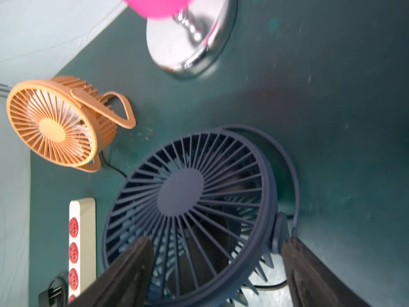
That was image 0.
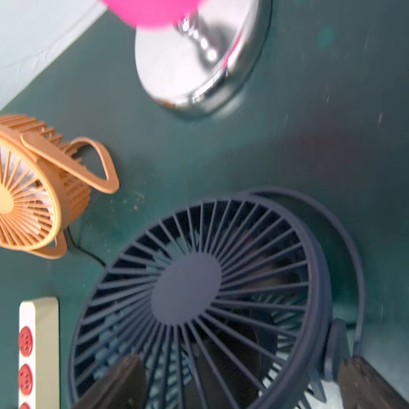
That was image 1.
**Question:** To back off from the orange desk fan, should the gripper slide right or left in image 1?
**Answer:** Right

